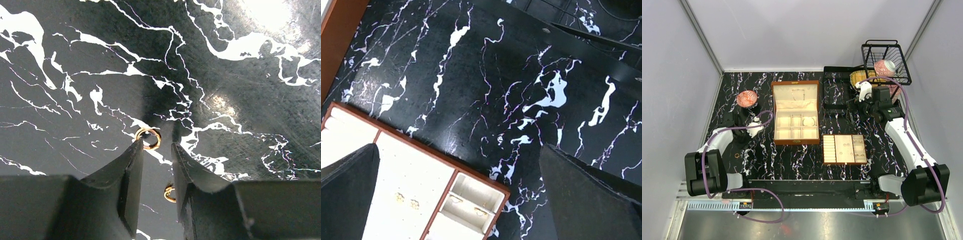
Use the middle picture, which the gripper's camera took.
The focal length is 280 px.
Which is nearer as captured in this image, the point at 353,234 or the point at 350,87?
the point at 353,234

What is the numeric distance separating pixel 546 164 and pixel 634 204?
0.220 feet

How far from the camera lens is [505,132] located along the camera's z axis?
0.31 meters

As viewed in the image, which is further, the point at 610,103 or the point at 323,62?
the point at 610,103

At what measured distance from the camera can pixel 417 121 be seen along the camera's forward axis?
1.023 feet

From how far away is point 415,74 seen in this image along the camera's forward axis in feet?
1.01

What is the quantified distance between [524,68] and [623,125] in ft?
0.41

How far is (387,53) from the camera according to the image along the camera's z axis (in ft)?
1.01

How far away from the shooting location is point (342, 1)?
0.26m

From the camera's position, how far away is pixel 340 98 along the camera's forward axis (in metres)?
0.31

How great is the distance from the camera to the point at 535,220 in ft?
1.05

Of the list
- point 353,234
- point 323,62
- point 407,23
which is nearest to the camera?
point 353,234

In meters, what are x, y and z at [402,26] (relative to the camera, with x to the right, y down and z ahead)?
(-0.090, -0.105, 0.307)

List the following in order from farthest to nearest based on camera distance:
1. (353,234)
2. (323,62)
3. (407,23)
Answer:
(407,23) → (323,62) → (353,234)

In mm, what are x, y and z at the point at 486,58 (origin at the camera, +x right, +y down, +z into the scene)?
(6, -68, 310)

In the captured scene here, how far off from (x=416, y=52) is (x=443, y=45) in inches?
1.28

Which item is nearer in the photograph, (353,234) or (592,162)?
(353,234)

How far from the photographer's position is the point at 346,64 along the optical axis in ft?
1.01

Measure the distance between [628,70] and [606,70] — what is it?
0.04 meters

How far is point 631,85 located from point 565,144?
92mm

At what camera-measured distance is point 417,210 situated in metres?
0.29

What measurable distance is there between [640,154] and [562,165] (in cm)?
24.4

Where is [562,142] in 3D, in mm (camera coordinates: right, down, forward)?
(88, 24, 316)
